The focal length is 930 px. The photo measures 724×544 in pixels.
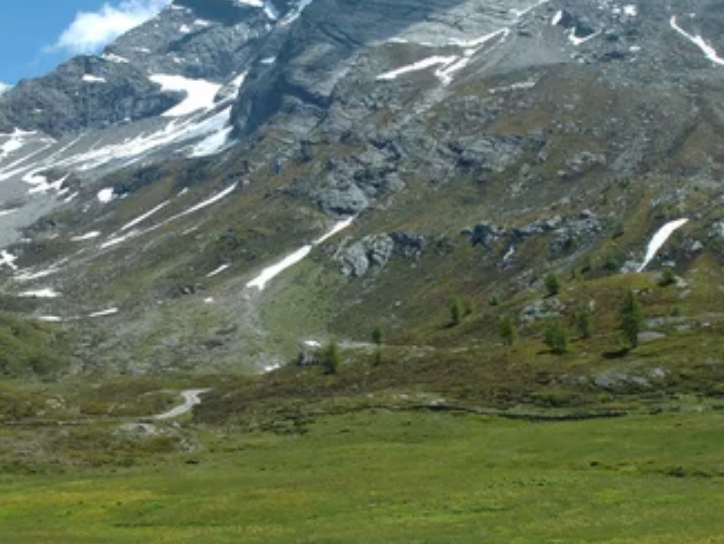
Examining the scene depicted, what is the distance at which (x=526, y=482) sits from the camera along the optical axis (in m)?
75.2

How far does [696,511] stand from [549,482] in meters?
16.8

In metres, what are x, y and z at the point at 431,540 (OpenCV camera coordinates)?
(3.96, 15.85, 55.41)

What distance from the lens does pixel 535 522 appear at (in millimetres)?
59513

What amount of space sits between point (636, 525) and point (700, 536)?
5661mm

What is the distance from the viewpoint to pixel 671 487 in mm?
70160

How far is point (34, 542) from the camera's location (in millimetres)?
59205

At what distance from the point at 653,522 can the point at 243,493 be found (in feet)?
114

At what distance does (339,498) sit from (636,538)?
2687cm

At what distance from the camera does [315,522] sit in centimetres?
6383

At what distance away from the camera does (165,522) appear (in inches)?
2650

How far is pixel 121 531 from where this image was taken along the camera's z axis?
6419 cm

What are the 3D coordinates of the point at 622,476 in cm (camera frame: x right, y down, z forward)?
(2073, 1643, 7735)

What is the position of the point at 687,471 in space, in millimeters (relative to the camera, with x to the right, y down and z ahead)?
(25504, 15829, 76758)

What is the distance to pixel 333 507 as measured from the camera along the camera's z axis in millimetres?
69140

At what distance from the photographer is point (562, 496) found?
68.9 meters
